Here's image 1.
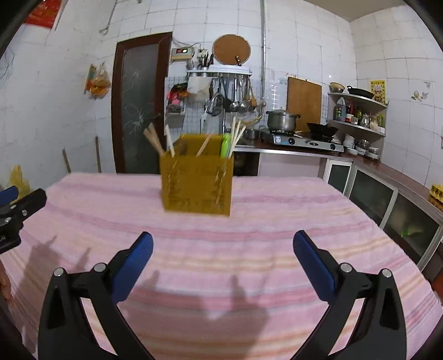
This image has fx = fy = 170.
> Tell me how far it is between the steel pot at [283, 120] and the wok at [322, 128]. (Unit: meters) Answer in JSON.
{"result_m": 0.400}
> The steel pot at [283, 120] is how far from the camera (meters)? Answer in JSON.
{"result_m": 1.209}
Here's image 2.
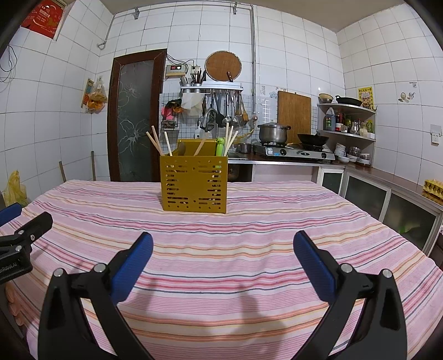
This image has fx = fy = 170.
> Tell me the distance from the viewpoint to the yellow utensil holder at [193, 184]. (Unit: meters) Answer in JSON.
{"result_m": 0.376}
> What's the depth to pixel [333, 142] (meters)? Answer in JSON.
{"result_m": 1.725}
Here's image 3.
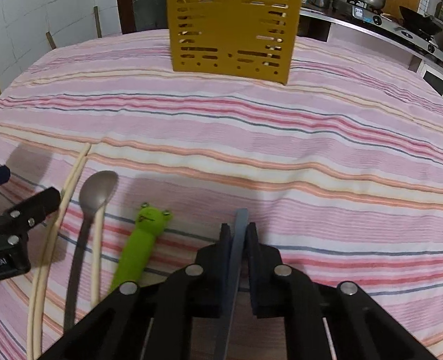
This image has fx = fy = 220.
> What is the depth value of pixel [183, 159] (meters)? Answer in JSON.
{"result_m": 0.161}
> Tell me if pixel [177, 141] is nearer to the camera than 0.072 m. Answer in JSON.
{"result": false}
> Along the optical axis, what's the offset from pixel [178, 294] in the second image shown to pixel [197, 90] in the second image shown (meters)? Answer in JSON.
{"result_m": 1.286}
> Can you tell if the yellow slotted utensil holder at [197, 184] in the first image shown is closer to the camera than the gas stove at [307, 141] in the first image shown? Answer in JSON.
{"result": true}
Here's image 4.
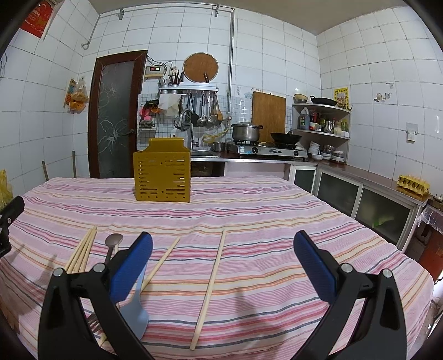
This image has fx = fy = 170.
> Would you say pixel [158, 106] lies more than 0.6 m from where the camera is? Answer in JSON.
{"result": true}
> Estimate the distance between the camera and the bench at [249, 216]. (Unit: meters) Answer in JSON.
{"result_m": 0.365}
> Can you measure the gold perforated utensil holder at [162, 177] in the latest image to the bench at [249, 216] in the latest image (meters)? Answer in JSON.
{"result_m": 0.235}
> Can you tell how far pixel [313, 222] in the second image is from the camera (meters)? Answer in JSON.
{"result_m": 0.321}
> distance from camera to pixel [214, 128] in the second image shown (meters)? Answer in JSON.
{"result_m": 1.543}
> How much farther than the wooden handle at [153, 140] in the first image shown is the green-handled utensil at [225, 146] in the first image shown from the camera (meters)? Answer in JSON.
{"result_m": 0.067}
